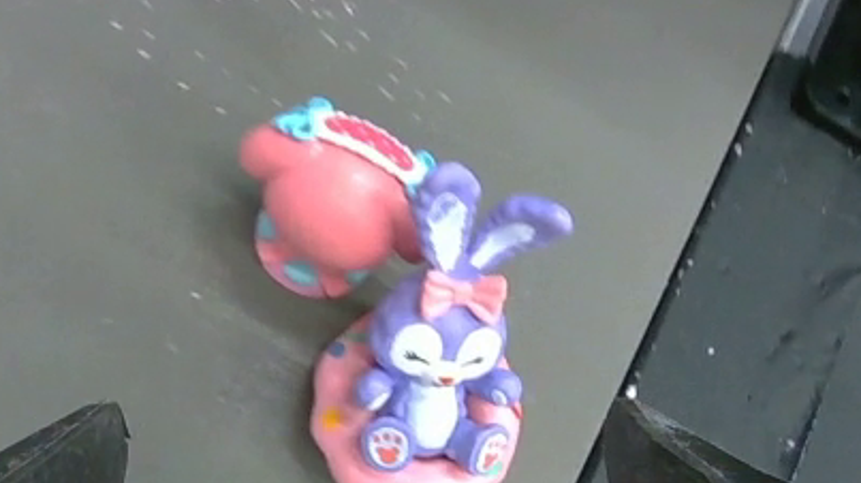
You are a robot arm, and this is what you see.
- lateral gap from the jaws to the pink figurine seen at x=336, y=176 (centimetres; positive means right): -0.6
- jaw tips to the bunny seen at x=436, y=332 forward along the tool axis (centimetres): 5.2
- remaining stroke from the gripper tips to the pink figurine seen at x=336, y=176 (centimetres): 8.2
